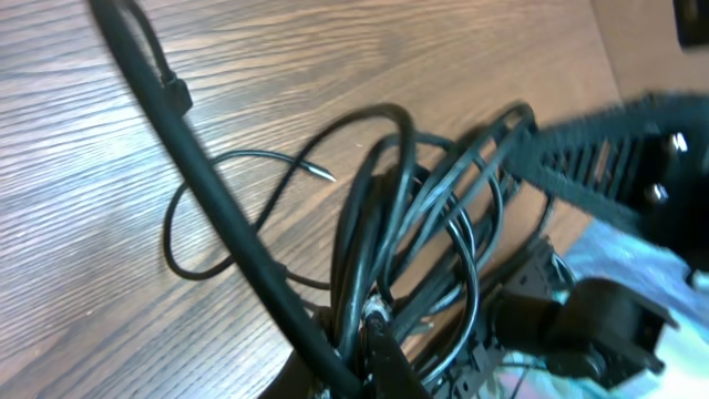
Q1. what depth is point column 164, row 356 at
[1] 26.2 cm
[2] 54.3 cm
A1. 1

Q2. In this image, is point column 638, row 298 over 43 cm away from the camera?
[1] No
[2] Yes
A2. 1

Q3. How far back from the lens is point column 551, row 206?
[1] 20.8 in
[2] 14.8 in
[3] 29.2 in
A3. 1

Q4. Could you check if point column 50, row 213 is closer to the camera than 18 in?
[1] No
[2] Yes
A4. 2

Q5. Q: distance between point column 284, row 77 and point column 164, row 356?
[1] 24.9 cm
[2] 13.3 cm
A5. 1

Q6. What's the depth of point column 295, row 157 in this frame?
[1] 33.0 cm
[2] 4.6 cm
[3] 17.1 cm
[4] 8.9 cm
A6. 1

